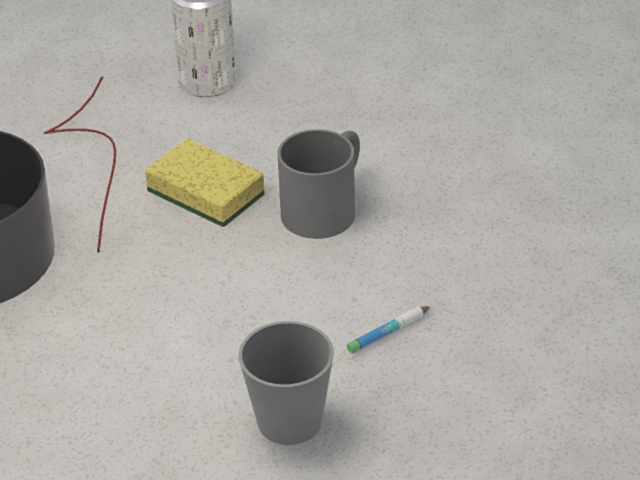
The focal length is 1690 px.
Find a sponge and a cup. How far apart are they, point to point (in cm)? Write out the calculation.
Sponge: pixel (205, 182), depth ~ 171.3 cm
Cup: pixel (287, 364), depth ~ 149.0 cm
Gap across the image ~ 19.0 cm
Depth gap = 171.3 - 149.0 = 22.3 cm
Straight-line distance = sqrt(gap across the image**2 + depth gap**2) = sqrt(19.0**2 + 22.3**2) = 29.3 cm
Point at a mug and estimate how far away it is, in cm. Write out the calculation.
Position in the image: (318, 193)
Edges: (318, 129), (318, 238)
Apparent span = 238 - 129 = 109 px
Real span ~ 11.0 cm
Depth = focal length * real span / apparent span = 1690 * 11.0 / 109 = 170.6 cm
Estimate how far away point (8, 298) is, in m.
1.625
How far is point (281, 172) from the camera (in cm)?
165.8
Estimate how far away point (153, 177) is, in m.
1.730
